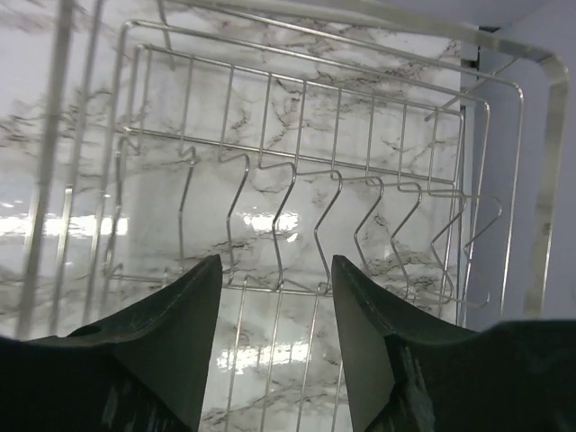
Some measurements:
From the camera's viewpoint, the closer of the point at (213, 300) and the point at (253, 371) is the point at (213, 300).
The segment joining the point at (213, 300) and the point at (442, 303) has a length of 28.2 centimetres.
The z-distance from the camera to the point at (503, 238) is 34.6 centimetres.
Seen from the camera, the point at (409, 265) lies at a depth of 33.7 centimetres.
